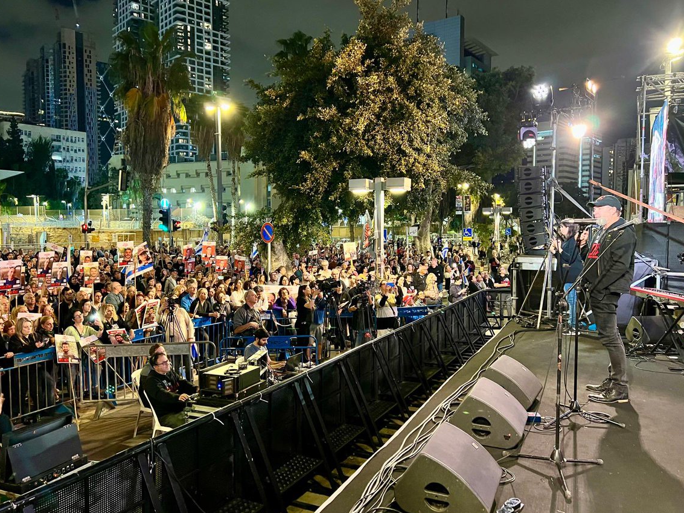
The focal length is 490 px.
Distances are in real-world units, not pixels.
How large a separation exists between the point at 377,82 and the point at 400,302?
862 centimetres

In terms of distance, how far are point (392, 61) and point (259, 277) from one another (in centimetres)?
972

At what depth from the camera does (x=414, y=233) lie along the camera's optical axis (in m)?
28.2

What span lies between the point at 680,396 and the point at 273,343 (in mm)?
6706

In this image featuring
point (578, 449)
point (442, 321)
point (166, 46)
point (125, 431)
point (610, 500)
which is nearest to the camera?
point (610, 500)

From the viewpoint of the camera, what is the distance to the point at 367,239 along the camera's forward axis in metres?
15.8

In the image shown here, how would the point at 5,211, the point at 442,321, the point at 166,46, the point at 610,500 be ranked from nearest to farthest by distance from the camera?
1. the point at 610,500
2. the point at 442,321
3. the point at 166,46
4. the point at 5,211

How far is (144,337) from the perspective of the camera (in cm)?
937

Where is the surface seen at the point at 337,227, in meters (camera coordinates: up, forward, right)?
(3.50, 59.97, -0.51)

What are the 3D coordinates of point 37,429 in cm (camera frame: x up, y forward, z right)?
(-146, 419, -256)

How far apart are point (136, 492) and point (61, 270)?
11121 millimetres

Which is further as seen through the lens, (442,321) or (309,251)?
(309,251)

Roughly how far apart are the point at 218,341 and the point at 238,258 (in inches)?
253

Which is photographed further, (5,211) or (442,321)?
(5,211)

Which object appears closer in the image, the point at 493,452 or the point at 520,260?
the point at 493,452

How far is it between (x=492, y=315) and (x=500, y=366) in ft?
26.3

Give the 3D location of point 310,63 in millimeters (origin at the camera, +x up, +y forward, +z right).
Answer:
(7479, 19031, -1215)

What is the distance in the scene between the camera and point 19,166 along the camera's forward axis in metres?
73.4

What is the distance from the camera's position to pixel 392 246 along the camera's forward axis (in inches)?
1425

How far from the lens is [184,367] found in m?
8.71

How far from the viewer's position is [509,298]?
16.1 meters

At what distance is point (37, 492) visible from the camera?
2.86 meters

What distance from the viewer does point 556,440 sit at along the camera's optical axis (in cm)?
392
